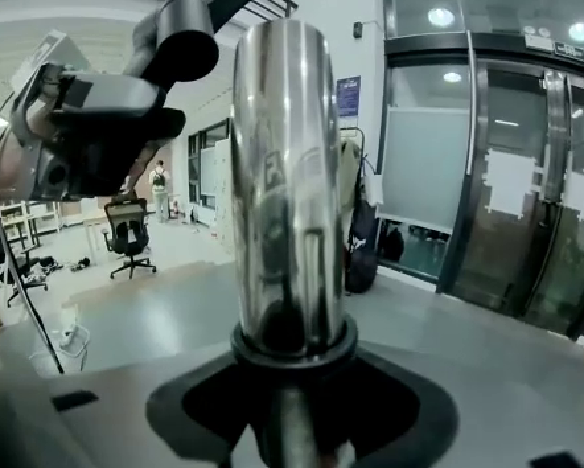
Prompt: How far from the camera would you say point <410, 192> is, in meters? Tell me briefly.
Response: Around 1.94 metres.

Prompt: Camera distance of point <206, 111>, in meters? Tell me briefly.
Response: I'd say 4.09 metres.

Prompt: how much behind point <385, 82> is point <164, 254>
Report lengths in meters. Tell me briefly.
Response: Roughly 1.21 metres.

